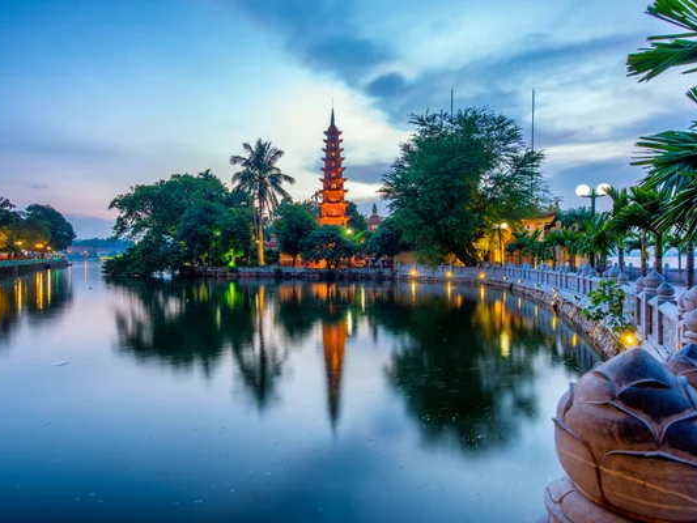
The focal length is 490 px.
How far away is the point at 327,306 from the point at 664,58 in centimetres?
1752

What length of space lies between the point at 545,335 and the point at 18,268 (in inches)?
2587

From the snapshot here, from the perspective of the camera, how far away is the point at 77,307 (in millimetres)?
20936

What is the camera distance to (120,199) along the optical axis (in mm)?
48326

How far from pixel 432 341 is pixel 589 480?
36.1 feet

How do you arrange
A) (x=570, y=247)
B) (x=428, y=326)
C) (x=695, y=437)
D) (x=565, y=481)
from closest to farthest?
(x=695, y=437) < (x=565, y=481) < (x=428, y=326) < (x=570, y=247)

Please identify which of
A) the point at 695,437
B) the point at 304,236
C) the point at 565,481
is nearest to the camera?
the point at 695,437

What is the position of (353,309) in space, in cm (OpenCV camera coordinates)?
(20, 189, 1937)

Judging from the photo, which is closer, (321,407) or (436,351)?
(321,407)

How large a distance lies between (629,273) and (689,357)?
2471 cm

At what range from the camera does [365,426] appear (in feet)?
21.1

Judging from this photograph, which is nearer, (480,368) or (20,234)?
(480,368)

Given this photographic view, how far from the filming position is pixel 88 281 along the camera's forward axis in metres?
40.7

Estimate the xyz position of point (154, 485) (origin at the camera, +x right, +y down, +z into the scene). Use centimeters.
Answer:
(-190, 220, 477)

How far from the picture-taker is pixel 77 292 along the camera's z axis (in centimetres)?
2956

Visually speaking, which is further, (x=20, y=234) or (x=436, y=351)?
(x=20, y=234)

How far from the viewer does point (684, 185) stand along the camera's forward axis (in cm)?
551

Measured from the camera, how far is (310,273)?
136 ft

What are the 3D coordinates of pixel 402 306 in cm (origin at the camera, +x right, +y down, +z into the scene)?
(219, 185, 2016)

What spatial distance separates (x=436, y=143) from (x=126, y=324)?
21631 millimetres

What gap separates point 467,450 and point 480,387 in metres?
2.75

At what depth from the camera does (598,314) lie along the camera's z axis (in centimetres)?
1067

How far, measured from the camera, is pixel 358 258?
44.5m
